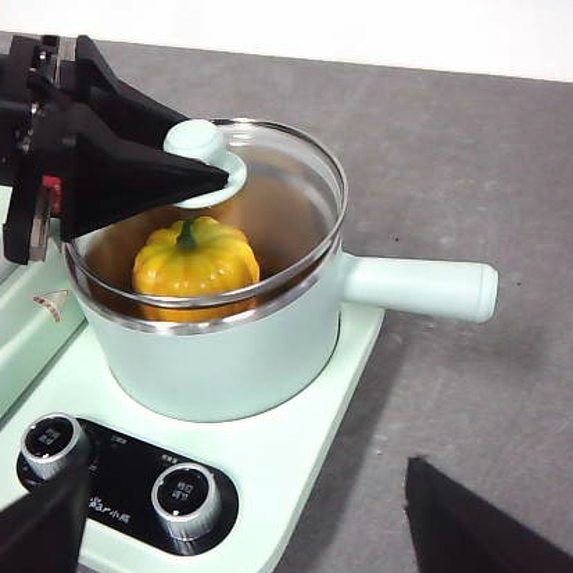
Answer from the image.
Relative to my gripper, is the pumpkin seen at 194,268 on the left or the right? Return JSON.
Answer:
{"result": "left"}
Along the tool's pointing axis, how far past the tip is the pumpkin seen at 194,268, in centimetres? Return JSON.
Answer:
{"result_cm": 26.2}
